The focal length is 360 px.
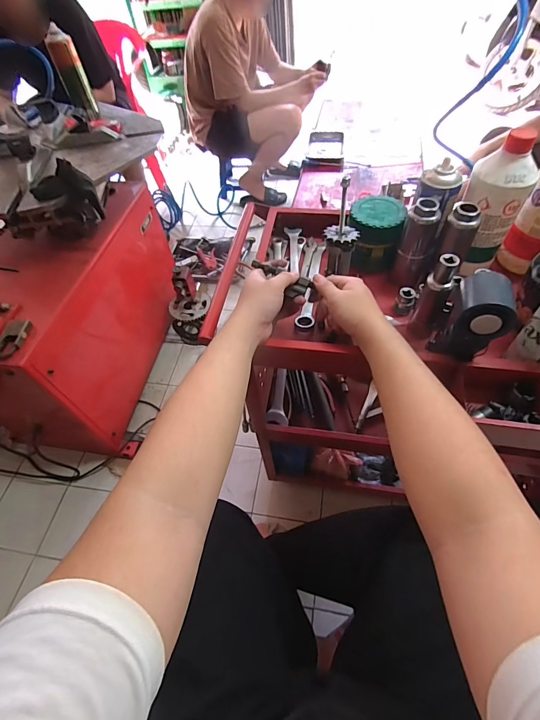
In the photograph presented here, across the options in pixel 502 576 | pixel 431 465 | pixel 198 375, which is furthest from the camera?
pixel 198 375

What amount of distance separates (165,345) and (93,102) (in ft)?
2.782

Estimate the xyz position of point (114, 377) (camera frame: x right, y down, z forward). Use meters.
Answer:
(-0.634, 0.071, 1.453)

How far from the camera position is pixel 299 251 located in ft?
2.359

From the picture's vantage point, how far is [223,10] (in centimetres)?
155.1

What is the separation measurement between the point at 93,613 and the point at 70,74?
1.337 m

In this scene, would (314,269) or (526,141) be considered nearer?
(526,141)

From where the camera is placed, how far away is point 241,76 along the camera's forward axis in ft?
5.636

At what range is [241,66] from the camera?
1720 mm

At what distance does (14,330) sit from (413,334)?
85.9cm

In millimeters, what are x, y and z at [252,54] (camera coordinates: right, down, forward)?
(-93, -1635, 1907)

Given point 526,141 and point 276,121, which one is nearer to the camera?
point 526,141

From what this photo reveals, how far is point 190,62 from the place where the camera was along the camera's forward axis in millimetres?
1740

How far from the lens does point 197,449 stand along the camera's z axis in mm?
319

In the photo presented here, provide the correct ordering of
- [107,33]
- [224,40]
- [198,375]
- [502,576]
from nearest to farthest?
[502,576]
[198,375]
[224,40]
[107,33]

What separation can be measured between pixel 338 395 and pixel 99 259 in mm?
791

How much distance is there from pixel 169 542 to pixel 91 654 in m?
0.079

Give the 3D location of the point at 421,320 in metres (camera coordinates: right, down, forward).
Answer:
(0.237, -0.062, 0.554)

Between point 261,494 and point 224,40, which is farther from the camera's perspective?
point 224,40

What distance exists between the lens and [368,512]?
2.130ft

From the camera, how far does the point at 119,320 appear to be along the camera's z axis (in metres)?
1.464

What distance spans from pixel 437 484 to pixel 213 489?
0.668ft

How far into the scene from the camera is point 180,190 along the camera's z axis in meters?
2.596
